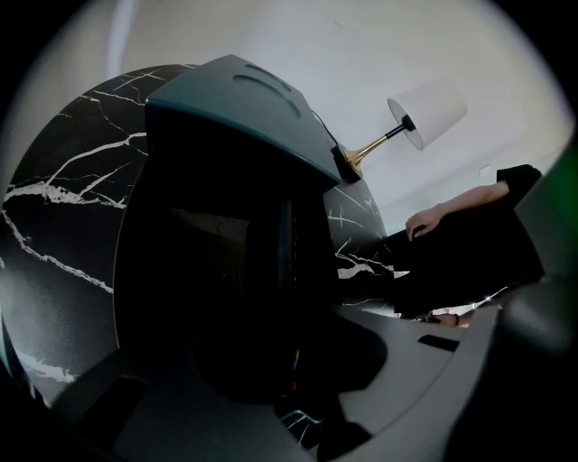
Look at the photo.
[request] Please tell me the depth of point (373, 168) as seen from the camera. (in centimetres) Just the number.
[reply] 56.6
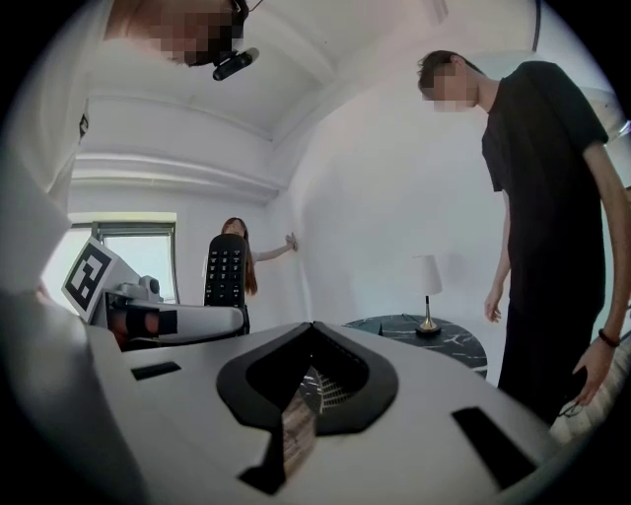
[request] Please tell me the depth of point (191, 262) as seen from the camera. (in centimetres) Just the number.
[reply] 112.3
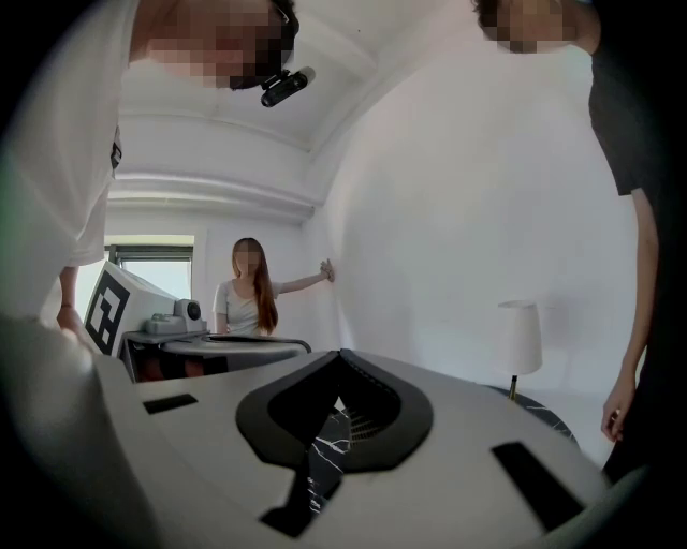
[request] Please tell me the depth of point (342, 337) as seen from the camera. (in centimetres) Just the number.
[reply] 116.8
